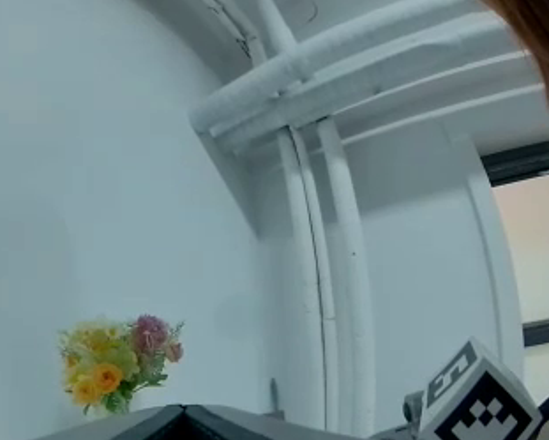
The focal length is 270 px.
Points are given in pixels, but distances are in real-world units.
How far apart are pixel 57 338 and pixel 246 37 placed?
1.786 meters

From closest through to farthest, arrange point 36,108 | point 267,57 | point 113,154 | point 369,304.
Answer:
1. point 36,108
2. point 113,154
3. point 369,304
4. point 267,57

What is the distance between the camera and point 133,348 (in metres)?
0.357

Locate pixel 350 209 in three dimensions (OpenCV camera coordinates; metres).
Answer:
(0.302, -0.045, 1.120)

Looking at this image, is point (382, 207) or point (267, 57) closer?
point (382, 207)

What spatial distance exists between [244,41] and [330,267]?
4.496ft

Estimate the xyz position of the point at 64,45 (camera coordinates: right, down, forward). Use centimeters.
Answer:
(-61.2, -62.4, 64.2)

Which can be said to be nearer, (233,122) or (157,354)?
(157,354)

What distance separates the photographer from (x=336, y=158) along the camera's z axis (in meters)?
1.209

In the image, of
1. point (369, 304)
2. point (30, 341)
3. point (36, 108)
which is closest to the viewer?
point (30, 341)

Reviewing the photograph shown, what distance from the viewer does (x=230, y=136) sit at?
1344 millimetres

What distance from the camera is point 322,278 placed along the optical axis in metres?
1.082

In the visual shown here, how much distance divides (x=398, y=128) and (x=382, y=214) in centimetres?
45.7

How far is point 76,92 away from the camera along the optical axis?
0.646 m

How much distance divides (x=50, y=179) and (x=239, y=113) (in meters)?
0.867

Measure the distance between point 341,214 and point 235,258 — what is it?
0.488m

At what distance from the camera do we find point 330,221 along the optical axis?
1.207 meters

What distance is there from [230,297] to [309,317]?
33.2cm

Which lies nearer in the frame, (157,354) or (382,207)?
(157,354)

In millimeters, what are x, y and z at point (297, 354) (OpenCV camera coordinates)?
(143, 645, 1240)

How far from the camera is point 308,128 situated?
1346 mm

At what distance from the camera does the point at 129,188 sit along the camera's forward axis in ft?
2.421

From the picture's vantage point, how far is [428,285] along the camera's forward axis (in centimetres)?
113.5
